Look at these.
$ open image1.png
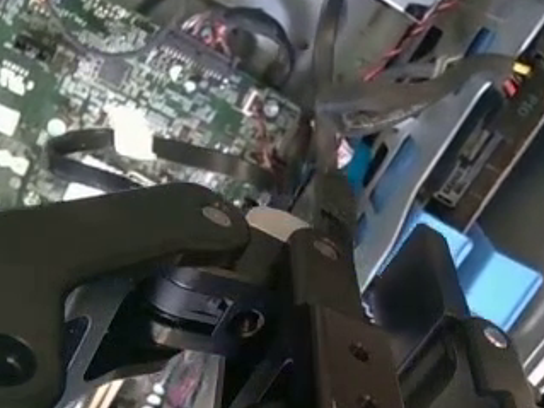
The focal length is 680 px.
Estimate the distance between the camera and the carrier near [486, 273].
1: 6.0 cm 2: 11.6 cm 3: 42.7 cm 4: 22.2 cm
4
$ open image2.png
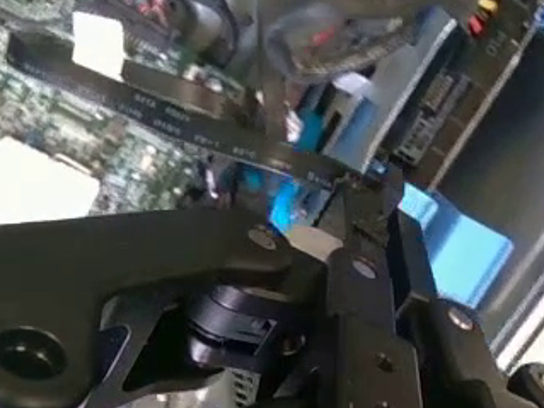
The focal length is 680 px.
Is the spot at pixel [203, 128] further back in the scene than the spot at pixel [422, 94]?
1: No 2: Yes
1
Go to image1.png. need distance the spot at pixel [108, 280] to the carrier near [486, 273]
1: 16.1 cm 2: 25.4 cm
1
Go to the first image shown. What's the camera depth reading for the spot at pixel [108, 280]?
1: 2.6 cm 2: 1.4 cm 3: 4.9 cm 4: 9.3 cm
4
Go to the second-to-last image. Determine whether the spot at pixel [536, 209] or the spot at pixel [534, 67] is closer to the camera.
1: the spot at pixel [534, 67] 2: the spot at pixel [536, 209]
1
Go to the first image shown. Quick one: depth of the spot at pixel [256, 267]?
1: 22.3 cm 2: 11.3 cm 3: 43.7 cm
2
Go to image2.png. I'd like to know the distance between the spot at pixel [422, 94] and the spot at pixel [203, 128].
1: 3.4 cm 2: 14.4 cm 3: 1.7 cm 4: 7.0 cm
4
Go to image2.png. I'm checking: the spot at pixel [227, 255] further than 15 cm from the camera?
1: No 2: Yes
1
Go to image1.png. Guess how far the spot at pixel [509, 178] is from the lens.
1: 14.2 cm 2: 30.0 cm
2
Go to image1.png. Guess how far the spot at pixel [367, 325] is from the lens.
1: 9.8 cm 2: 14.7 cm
1
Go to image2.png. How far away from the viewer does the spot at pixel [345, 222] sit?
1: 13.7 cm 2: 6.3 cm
1
